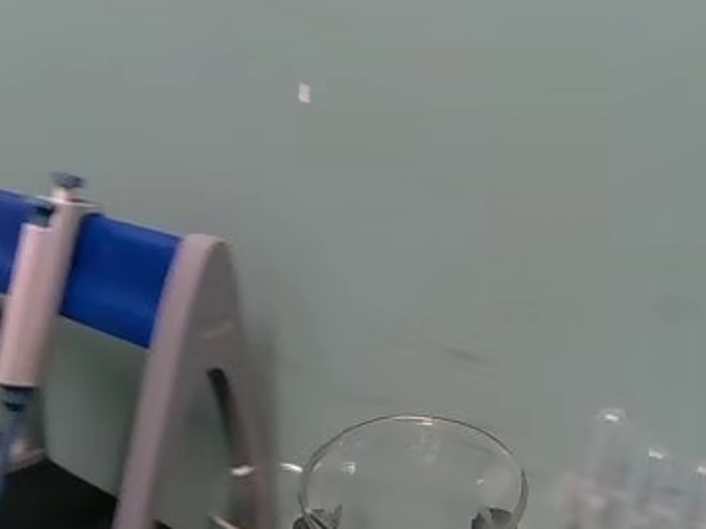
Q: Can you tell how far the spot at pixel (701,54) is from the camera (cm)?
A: around 36.5cm
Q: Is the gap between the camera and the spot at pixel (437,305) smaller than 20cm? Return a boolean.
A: false
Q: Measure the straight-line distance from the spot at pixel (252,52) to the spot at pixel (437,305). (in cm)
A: around 21.2cm
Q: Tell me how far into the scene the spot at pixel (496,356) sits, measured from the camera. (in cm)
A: around 44.8cm
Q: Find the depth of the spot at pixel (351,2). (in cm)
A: around 47.4cm
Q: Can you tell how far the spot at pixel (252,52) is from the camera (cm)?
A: around 52.4cm
